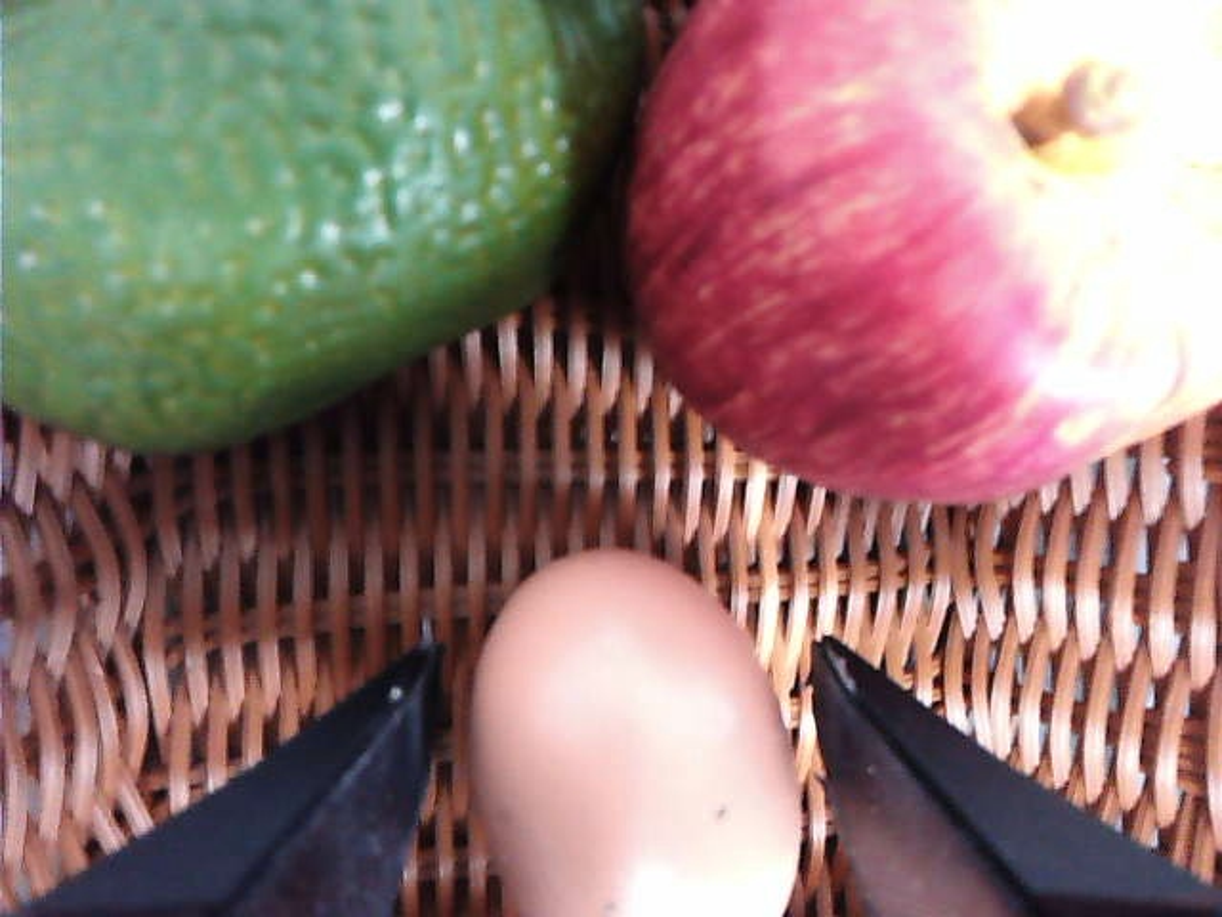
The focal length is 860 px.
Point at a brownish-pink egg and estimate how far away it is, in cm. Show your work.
Position in the image: (632, 746)
Edges: (472, 733), (787, 733)
Span in pixels = 787 − 472 = 315 px
Actual span ≈ 4.1 cm
Depth = focal length × actual span ÷ span in pixels = 860 × 4.1 ÷ 315 = 11.2 cm
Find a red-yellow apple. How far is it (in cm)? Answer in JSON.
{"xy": [896, 247], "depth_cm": 7.0}
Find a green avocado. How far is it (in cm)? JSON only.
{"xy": [266, 190], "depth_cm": 7.5}
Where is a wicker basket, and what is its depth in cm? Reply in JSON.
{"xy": [571, 440], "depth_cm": 13.7}
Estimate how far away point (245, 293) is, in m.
0.079
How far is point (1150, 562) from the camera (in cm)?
12.2
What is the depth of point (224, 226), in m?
0.075
